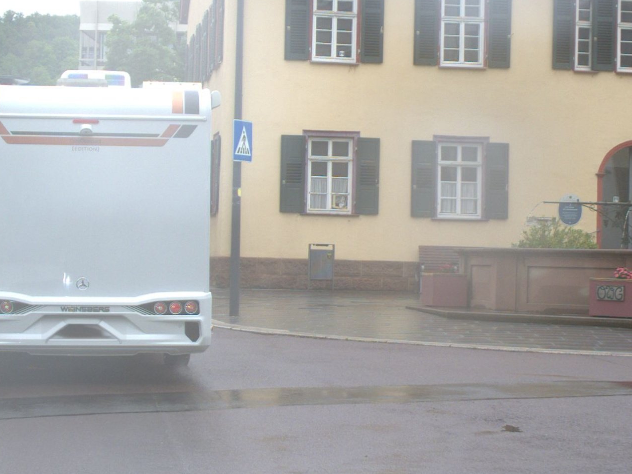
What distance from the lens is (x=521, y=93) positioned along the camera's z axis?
34.9 m

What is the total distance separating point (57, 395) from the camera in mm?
14276

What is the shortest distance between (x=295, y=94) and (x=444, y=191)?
3.58 metres

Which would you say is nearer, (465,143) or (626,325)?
(626,325)

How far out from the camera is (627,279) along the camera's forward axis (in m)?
23.2

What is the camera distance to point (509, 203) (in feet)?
114

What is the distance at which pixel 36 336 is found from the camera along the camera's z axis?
1432 centimetres

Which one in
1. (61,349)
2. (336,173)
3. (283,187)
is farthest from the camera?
(336,173)

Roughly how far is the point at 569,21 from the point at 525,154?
2.87 m

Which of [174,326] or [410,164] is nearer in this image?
[174,326]

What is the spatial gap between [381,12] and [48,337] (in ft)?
69.2

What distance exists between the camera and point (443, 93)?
1364 inches

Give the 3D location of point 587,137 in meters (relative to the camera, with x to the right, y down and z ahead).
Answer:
(5.55, -2.02, 35.04)

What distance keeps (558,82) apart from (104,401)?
22094 mm

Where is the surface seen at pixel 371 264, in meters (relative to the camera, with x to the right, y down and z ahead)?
(1.12, 0.54, 34.24)

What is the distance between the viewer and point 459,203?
34.8 metres

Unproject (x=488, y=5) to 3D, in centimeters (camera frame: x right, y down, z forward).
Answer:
(350, -468, 3488)

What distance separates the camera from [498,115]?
34.8 meters

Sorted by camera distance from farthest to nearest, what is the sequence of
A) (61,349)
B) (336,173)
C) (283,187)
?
(336,173)
(283,187)
(61,349)

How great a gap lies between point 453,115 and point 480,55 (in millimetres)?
1357

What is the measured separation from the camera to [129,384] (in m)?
14.5

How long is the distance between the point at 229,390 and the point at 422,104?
20641mm
